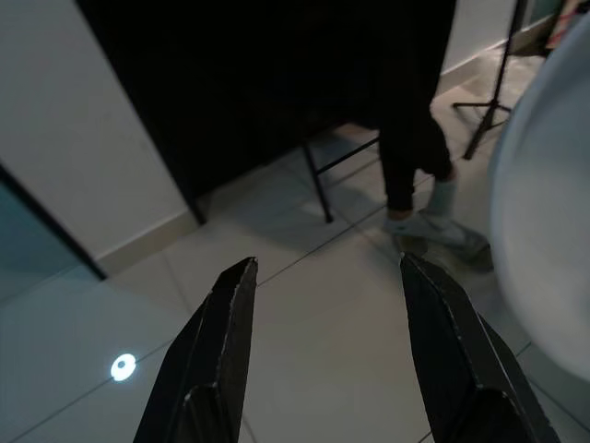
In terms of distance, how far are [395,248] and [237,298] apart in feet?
3.380

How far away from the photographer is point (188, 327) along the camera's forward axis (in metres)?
0.084

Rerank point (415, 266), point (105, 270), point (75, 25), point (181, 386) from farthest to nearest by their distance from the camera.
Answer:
point (105, 270), point (75, 25), point (415, 266), point (181, 386)

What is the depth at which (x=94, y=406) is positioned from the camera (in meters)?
0.914

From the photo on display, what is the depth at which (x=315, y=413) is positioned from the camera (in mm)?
826

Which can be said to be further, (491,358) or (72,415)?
(72,415)

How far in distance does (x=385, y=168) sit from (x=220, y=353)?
946mm

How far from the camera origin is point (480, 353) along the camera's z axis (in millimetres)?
70

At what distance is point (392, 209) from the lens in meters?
1.048

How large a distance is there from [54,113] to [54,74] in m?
0.090

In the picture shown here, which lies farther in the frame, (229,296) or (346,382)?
(346,382)

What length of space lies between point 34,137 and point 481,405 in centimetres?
107.7

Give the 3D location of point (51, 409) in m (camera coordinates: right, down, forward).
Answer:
(-0.608, 0.466, 0.930)

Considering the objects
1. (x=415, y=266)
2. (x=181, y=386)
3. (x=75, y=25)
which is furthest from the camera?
(x=75, y=25)

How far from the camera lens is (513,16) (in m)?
1.105

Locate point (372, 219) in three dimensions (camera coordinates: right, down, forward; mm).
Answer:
(231, -5, 1157)

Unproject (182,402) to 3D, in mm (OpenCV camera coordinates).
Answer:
(-20, 32, 65)

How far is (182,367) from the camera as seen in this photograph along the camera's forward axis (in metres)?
0.070

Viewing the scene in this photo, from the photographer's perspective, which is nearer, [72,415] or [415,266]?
[415,266]

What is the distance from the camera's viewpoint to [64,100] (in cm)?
87.9

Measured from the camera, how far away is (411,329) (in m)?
0.095

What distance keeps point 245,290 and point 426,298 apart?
0.043 meters
